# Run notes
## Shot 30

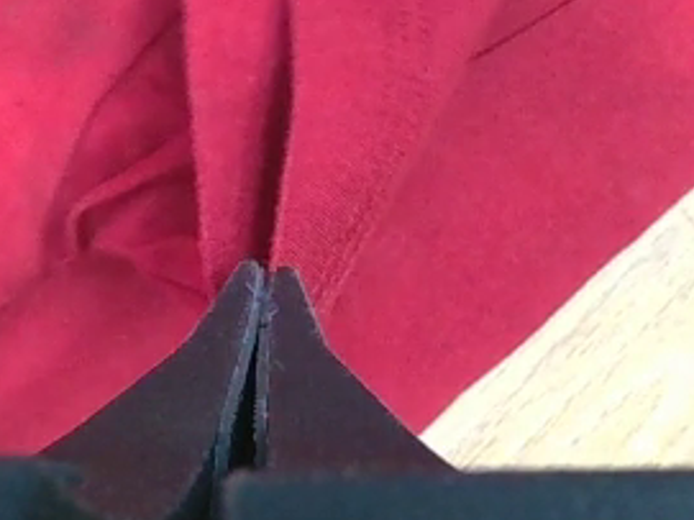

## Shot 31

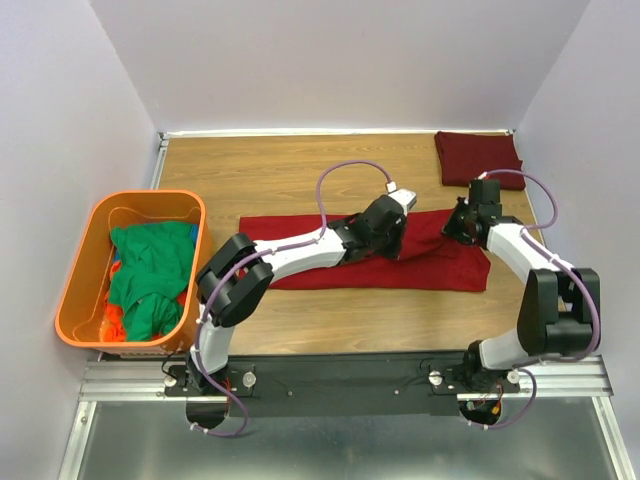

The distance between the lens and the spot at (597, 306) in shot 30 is 27.4cm.
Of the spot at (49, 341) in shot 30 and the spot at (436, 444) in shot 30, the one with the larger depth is the spot at (436, 444) in shot 30.
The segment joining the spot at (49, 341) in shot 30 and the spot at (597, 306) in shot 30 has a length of 14.3cm.
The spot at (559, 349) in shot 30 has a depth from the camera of 27.2cm.
